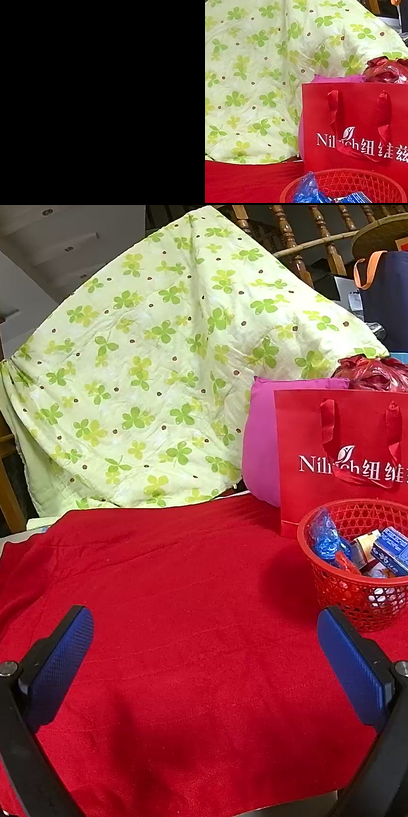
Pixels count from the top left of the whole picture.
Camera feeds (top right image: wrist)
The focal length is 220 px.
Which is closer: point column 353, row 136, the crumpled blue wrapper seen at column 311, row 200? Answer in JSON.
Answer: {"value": "crumpled blue wrapper seen at column 311, row 200"}
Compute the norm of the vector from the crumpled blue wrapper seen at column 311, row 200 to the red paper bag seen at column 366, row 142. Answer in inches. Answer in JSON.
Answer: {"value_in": 7.7}
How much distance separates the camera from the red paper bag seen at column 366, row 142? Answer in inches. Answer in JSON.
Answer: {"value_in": 19.5}
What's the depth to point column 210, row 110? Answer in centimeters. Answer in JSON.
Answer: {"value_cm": 116.5}
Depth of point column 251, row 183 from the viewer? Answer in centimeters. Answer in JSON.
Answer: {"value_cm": 74.2}
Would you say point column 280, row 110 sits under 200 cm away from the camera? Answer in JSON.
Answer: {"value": true}
